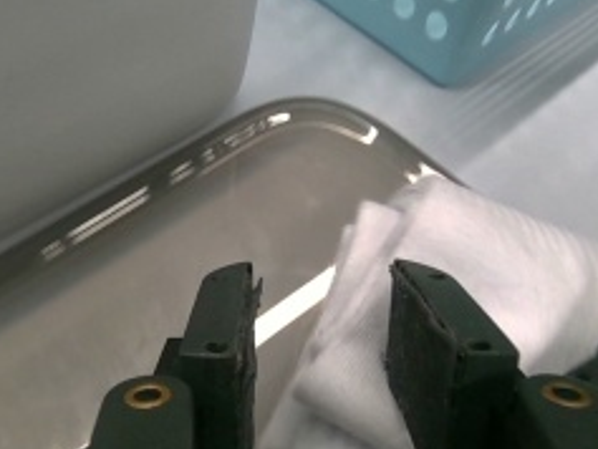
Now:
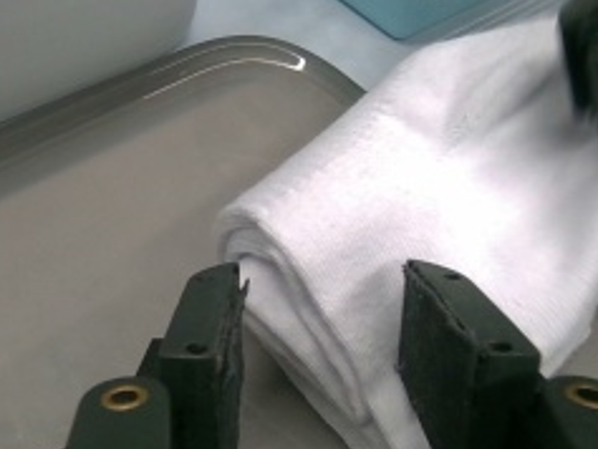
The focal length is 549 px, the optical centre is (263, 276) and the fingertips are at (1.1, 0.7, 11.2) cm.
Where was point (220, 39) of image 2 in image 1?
[269, 102]
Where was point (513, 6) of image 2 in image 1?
[555, 38]
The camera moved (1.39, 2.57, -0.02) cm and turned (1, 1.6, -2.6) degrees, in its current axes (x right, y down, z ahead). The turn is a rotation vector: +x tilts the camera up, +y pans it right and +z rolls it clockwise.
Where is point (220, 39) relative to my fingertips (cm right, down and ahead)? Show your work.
Same point in image 1: (269, 102)
Lens distortion: small
Without the rotation = (269, 102) rotated by (-1, -1.6, 2.6) degrees = (261, 113)
Disparity in y = 113 - 39 = 74 px
Pixels from centre = 113 - 276 = -163 px
Depth = (focal length · move down - pixels from centre · move ahead) / disparity = (549 · 2.57 - (-163) · (-0.02)) / 74 = (1410.93 - 3.26) / 74 = 1407.67 / 74 = 19.0 cm
Right of the camera = (x - centre x) · depth / focal length = (220 - 263) · 19.0 / 549 = -1.5 cm
Down from the camera = (y - centre y) · depth / focal length = (39 - 276) · 19.0 / 549 = -8.2 cm
From the fingertips = (right, down, depth) - fingertips = (-1.5, -8.2, 19.0) - (1.1, 0.7, 11.2) = (-2.6, -8.9, 7.8) cm
Between the fingers? no
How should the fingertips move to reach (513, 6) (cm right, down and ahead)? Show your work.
Same point in image 1: (555, 38)
Lens distortion: small
Without the rotation = (555, 38) rotated by (-1, -1.6, 2.6) degrees = (544, 65)
Disparity in y = 65 - 6 = 59 px
Pixels from centre = 65 - 276 = -211 px
Depth = (focal length · move down - pixels from centre · move ahead) / disparity = (549 · 2.57 - (-211) · (-0.02)) / 59 = (1410.93 - 4.22) / 59 = 1406.71 / 59 = 23.8 cm
Right of the camera ≈ 11.0 cm
Down from the camera ≈ -11.9 cm
From the fingertips = (right, down, depth) - fingertips = (11.0, -11.9, 23.8) - (1.1, 0.7, 11.2) = (9.9, -12.6, 12.6) cm
Between the fingers? no
